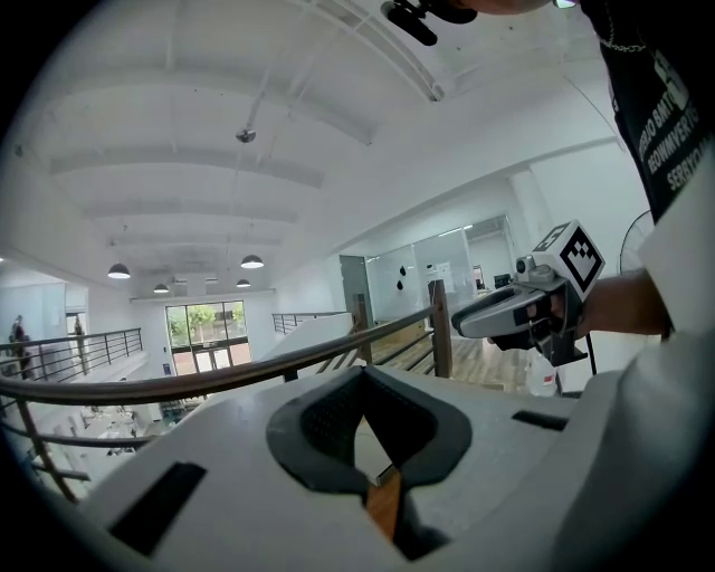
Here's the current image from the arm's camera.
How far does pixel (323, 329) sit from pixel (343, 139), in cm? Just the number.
321.2
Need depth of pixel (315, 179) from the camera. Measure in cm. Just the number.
337.8
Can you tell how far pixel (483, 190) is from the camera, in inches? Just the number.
73.2
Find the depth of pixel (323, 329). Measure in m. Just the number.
2.525
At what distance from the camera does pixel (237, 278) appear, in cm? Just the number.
578.0
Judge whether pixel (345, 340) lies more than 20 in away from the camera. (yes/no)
Yes
